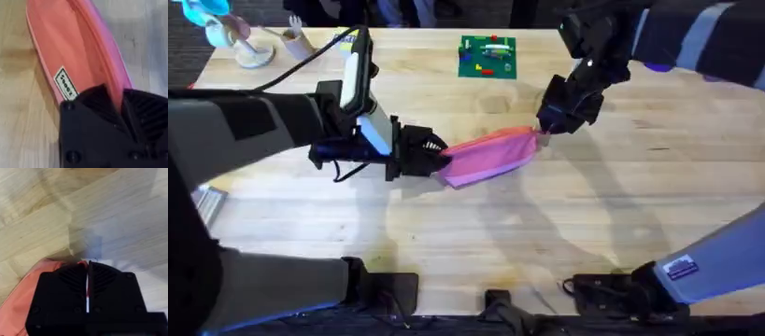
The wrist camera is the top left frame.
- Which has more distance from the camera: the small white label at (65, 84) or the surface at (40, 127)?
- The surface at (40, 127)
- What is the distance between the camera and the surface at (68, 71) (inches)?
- 8 in
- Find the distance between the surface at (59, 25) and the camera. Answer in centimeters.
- 22 cm
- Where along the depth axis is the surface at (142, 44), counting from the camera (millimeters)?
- 336 mm
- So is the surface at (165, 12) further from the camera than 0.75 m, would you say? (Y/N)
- N
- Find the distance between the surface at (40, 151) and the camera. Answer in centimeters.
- 25 cm
